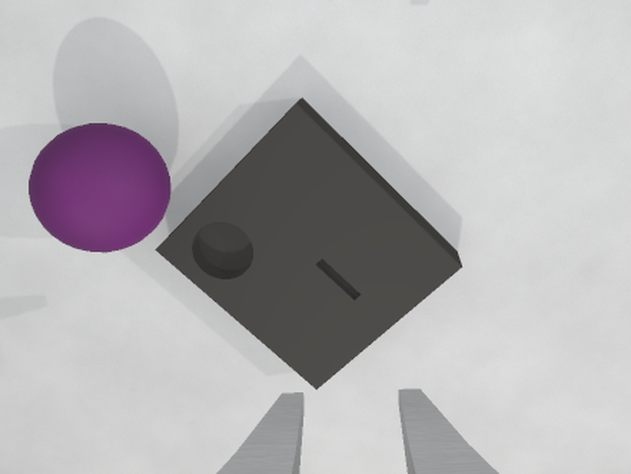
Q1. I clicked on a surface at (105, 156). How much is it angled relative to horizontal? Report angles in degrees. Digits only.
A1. 51

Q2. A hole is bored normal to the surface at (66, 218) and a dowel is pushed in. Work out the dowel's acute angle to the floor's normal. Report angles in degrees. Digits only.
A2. 10

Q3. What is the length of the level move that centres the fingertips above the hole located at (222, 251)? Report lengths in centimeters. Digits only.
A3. 6.7

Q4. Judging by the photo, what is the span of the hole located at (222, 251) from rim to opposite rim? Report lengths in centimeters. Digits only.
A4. 2.9

